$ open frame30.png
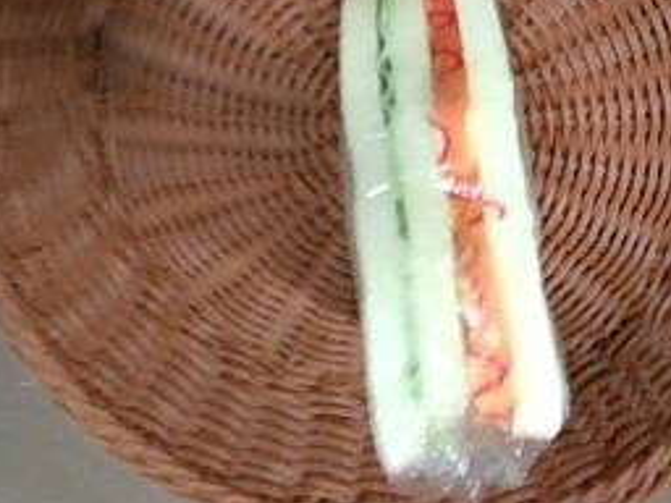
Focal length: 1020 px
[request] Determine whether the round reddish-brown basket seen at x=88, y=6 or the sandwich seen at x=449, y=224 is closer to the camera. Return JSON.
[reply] {"answer": "sandwich"}
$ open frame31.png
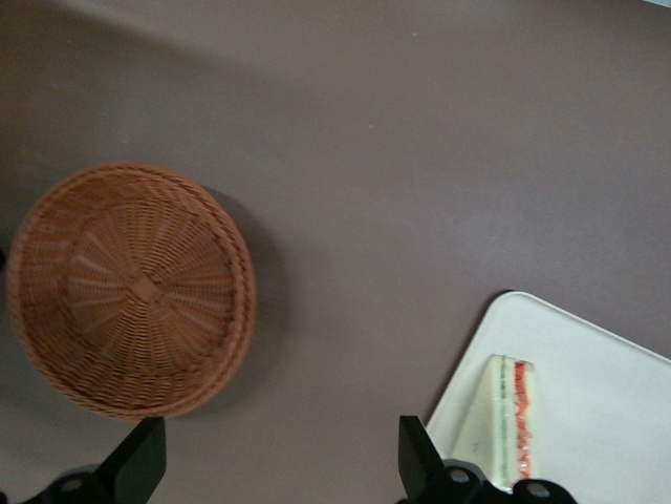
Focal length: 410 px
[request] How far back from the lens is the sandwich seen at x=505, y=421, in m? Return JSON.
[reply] {"answer_m": 0.450}
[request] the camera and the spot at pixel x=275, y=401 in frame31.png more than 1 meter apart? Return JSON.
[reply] {"answer": false}
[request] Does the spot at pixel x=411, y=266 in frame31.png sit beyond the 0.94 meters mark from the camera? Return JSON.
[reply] {"answer": false}
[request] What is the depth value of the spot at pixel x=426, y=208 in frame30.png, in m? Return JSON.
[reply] {"answer_m": 0.277}
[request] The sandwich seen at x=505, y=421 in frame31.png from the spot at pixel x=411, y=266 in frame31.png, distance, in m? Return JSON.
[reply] {"answer_m": 0.201}
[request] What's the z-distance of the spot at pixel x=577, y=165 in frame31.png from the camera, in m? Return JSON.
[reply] {"answer_m": 0.453}
